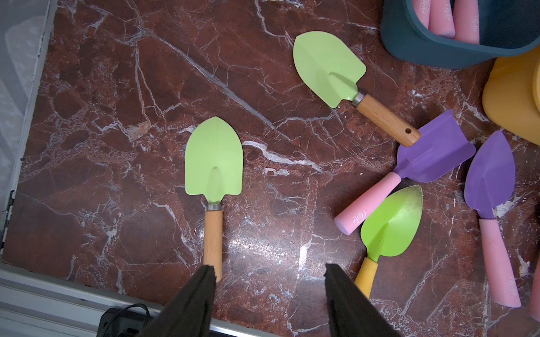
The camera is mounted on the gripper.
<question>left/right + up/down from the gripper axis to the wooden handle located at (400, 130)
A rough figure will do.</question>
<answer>Move 16 centimeters to the right and 2 centimeters up.</answer>
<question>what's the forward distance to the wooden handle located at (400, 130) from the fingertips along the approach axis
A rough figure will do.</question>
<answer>Around 16 centimeters to go.</answer>
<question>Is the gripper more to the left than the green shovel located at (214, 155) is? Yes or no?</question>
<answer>No.</answer>
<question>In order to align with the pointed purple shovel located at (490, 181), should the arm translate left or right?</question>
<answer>Right!</answer>
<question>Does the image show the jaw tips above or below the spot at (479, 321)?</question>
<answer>The jaw tips appear above the spot at (479, 321) in the image.</answer>
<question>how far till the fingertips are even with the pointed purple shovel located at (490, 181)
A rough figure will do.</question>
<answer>17 centimeters along the approach axis.</answer>
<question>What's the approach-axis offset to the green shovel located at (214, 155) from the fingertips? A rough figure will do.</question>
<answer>17 centimeters from the fingertips.</answer>
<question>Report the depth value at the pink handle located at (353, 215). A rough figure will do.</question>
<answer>The pink handle located at (353, 215) sits about 24 centimeters away.</answer>
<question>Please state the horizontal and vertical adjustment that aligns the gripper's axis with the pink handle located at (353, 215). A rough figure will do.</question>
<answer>To center the pink handle located at (353, 215) on the tool axis, the gripper moves 11 centimeters to the right and 7 centimeters down.</answer>
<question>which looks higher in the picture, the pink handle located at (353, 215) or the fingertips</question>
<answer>In the picture, the pink handle located at (353, 215) appears higher than the fingertips.</answer>
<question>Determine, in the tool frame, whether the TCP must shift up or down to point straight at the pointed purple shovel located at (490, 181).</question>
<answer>In gripper coordinates, the vertical direction toward the pointed purple shovel located at (490, 181) is down.</answer>
